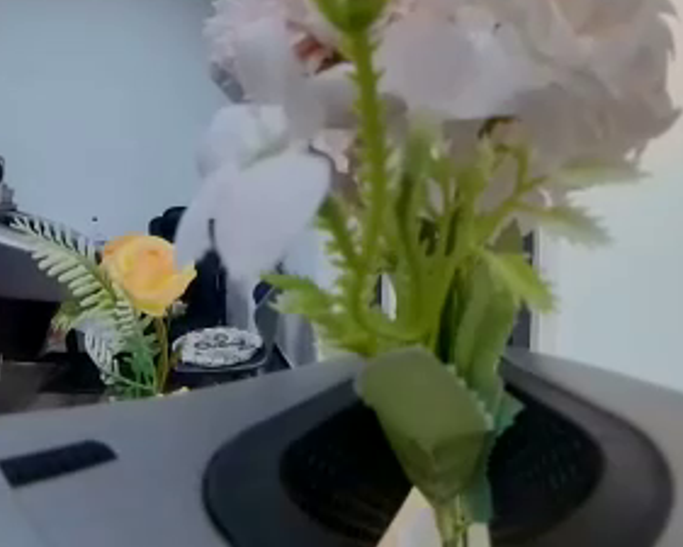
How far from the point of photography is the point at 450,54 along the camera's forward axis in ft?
0.219

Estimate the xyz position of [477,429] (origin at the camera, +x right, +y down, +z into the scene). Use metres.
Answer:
(0.030, 0.038, 0.085)

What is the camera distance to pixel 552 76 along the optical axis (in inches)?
2.50

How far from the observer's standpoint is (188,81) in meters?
2.356

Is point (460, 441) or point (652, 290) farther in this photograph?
point (652, 290)

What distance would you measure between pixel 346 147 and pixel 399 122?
14 millimetres

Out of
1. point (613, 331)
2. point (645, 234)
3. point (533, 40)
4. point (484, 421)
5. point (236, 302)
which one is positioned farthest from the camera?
point (236, 302)

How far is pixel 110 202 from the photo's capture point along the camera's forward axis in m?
2.328

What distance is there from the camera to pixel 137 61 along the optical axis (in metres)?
2.202

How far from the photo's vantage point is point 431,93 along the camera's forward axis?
7.1 cm

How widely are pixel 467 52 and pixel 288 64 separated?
0.043m

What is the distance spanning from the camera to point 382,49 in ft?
0.227

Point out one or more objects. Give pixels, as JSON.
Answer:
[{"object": "stems", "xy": [443, 516]}]

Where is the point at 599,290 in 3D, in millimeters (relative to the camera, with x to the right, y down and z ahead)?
(628, 75, 786)

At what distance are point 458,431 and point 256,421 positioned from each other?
45 mm

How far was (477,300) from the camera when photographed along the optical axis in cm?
9.1

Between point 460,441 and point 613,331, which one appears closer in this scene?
point 460,441

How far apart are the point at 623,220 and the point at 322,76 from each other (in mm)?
906
